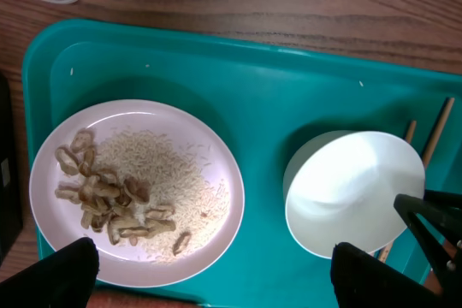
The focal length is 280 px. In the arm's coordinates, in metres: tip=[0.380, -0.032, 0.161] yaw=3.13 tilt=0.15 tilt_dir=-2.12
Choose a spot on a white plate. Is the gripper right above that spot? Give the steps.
White plate: pixel (113, 116)
Where the gripper would land: (200, 135)
Gap right in the picture ≈ -0.074 m
Gap up in the picture ≈ 0.017 m
Picture right, in the arm's axes = (cos(yaw), sin(yaw)) = (cos(3.13), sin(3.13)) = (-1.000, 0.012)
Picture up, in the arm's axes = (-sin(yaw), cos(yaw)) = (-0.012, -1.000)
Move = gap right · picture right + gap up · picture up = -0.074 · (-1.000, 0.012) + 0.017 · (-0.012, -1.000) = (0.074, -0.018) m
New position = tip + move = (0.380, -0.032) + (0.074, -0.018) = (0.454, -0.050) m
Distance to move = √(0.074² + (-0.018)²) = 0.076 m
Lined up (within 0.02 m)? 0.076 ≥ 0.02, so no
